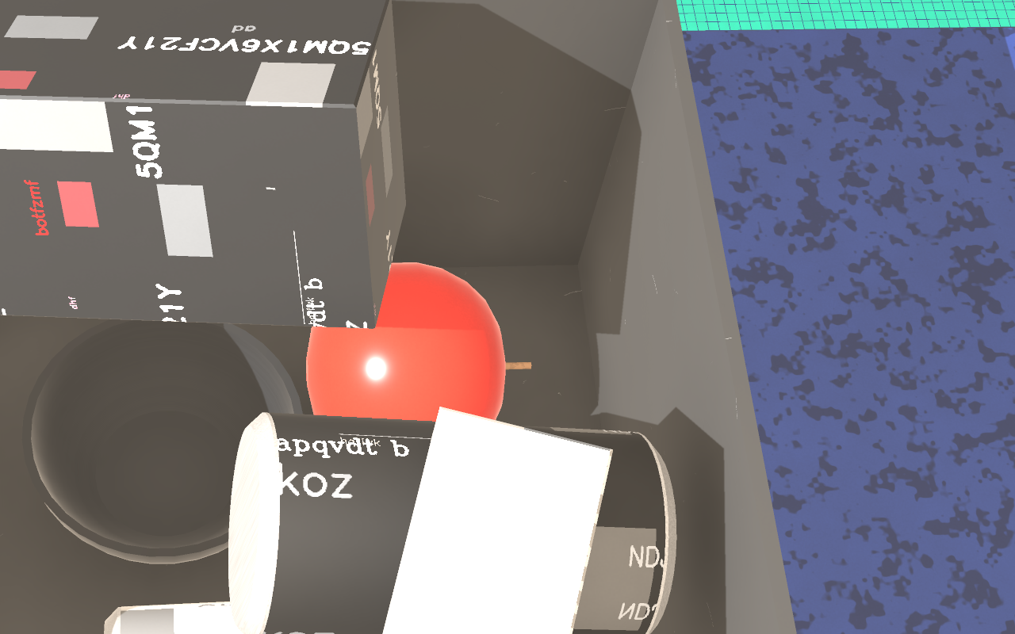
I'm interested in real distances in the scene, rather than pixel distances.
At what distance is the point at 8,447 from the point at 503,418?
0.18m

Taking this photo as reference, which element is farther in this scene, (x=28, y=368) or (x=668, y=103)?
(x=28, y=368)

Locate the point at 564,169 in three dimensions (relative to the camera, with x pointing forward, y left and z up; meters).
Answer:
(0.712, -0.021, 0.054)

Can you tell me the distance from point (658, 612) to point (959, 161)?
0.34 m

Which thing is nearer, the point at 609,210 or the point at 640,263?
the point at 640,263

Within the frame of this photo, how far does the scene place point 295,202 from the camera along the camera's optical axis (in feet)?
1.81

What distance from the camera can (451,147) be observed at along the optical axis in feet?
2.27

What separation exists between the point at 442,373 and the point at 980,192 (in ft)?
0.93

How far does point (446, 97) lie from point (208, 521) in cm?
17.3

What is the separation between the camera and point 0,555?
0.68 metres

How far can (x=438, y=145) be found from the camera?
690 millimetres

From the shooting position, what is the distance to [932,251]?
0.80 meters

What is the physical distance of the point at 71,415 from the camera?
2.265 ft

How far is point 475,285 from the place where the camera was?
2.493ft

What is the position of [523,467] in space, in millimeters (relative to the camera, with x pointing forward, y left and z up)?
(518, -4, -40)

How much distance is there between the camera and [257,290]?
572 millimetres

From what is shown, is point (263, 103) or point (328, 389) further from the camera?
point (328, 389)
